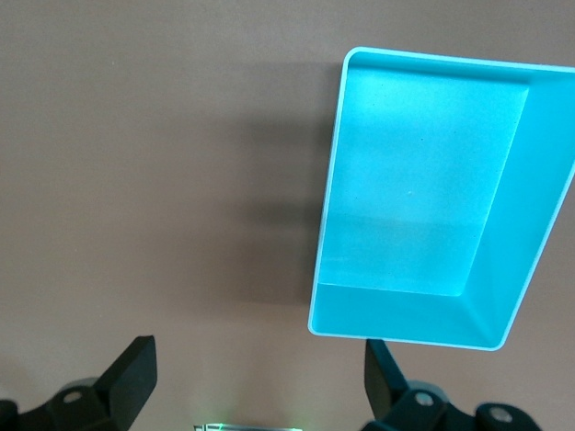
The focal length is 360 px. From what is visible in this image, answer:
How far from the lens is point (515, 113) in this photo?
16.83 inches

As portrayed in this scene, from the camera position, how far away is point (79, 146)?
460 mm

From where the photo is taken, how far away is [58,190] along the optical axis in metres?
0.482

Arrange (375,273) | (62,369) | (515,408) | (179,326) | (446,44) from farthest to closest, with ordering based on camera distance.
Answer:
1. (62,369)
2. (179,326)
3. (375,273)
4. (446,44)
5. (515,408)

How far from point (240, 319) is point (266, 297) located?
0.192ft

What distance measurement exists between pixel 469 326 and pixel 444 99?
29.3 cm

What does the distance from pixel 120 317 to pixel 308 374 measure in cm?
31.7

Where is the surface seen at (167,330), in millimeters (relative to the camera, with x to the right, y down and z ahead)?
(-191, 183, 564)

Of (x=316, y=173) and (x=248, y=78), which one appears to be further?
(x=316, y=173)

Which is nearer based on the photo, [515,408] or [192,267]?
[515,408]

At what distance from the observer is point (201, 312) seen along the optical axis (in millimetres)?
549

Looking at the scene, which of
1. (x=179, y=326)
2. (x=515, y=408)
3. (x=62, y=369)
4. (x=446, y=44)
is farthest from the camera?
(x=62, y=369)

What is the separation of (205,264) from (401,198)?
0.950 feet

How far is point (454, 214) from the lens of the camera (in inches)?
18.81

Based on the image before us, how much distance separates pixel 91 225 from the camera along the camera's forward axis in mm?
500

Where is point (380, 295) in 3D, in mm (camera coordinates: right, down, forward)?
(134, 115, 511)

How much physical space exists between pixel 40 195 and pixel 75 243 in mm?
80

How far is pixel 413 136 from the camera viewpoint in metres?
0.442

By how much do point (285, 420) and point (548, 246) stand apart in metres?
0.509

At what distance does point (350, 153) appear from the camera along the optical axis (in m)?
0.452

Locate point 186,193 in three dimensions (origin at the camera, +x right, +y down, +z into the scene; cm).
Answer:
(-13.6, -3.0, 47.9)

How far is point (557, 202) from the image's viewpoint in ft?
1.191

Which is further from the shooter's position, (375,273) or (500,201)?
(375,273)
